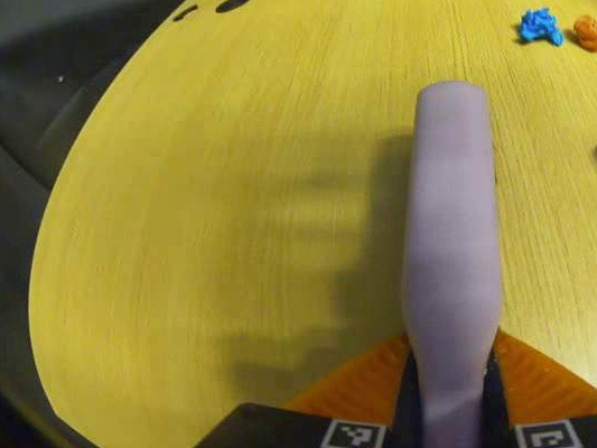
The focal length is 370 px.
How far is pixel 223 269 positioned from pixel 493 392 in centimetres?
16.9

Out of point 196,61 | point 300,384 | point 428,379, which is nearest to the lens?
point 428,379

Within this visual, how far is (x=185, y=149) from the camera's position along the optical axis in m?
0.287

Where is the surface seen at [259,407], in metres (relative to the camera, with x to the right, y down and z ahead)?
(-0.018, 0.059, 0.093)

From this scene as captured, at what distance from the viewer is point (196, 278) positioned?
0.741ft

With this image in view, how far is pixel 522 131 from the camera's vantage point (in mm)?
186

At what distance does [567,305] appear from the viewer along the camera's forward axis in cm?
13.7

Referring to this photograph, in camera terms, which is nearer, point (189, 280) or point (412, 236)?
point (412, 236)

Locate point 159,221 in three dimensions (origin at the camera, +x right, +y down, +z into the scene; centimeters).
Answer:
(-10.8, 0.2, 26.1)

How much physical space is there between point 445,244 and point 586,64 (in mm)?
240

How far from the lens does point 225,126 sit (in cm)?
28.2

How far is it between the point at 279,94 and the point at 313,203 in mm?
120

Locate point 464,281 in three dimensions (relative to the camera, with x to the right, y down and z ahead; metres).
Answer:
(0.051, 0.022, 0.103)

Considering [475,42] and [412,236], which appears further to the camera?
[475,42]

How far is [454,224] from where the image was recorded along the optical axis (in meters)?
0.112

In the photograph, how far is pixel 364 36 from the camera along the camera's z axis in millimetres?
280

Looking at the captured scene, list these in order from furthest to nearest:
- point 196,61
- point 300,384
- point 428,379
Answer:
point 196,61 → point 300,384 → point 428,379

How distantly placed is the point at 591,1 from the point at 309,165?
0.363m

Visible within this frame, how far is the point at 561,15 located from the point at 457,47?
0.134 metres

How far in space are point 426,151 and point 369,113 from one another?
0.118 metres

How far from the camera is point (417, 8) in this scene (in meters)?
0.280

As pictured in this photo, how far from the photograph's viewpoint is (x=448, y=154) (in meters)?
0.124

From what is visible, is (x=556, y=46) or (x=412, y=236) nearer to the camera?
(x=412, y=236)
